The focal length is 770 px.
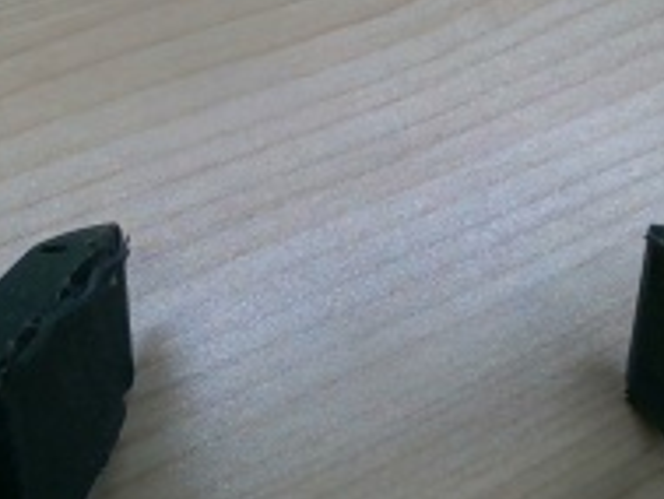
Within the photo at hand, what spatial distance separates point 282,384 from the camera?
0.350 ft

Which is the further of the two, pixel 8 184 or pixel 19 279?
pixel 8 184

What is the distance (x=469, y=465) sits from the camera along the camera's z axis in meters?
0.102

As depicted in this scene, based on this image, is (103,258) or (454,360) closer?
(103,258)

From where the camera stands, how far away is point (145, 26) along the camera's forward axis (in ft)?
0.449

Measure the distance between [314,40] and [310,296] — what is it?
0.050 m

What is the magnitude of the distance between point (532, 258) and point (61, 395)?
72mm

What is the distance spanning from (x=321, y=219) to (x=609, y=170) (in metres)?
0.048

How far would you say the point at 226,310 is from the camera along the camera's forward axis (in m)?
0.111

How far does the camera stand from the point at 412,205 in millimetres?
121

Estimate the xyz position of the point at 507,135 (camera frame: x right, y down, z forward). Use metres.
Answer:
(0.029, -0.019, 0.127)

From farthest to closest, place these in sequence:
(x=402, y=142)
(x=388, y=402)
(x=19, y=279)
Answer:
(x=402, y=142)
(x=388, y=402)
(x=19, y=279)

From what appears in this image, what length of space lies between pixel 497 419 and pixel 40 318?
63 mm

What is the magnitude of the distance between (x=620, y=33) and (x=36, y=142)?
10.4cm

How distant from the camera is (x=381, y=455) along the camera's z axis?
0.102 meters

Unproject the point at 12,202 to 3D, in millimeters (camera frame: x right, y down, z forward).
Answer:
(-51, -8, 119)

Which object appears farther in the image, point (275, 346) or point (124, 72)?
point (124, 72)

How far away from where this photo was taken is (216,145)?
0.410ft

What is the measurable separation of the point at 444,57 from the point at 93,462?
90 mm

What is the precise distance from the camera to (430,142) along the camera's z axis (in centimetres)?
12.6

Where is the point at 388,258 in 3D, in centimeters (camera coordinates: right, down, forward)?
(0.8, 0.1, 11.6)

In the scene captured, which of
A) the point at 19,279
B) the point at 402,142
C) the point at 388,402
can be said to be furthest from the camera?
the point at 402,142

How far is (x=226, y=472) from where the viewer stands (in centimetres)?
10.1
